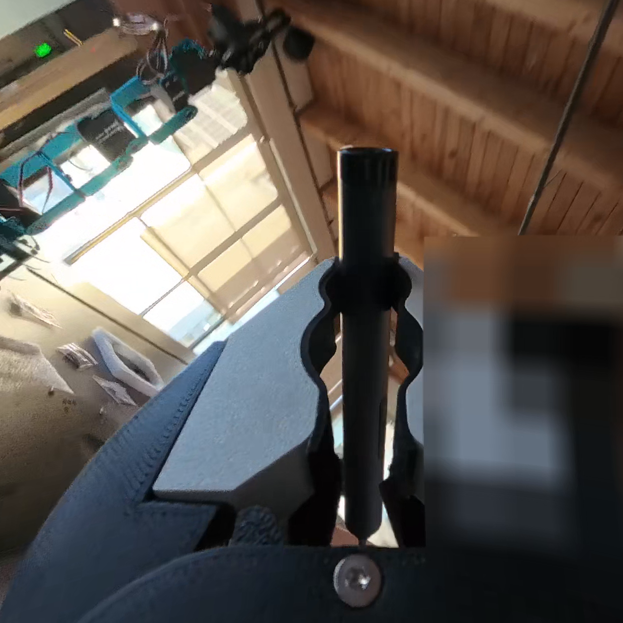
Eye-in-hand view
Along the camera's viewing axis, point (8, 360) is 1.3 ft out.
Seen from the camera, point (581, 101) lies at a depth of 6.9 ft.
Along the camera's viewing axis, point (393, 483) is 0.3 ft out.
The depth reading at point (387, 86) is 11.0 ft.
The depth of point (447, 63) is 8.4 ft.
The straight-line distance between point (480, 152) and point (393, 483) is 11.4 ft.
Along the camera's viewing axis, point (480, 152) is 9.9 ft out.
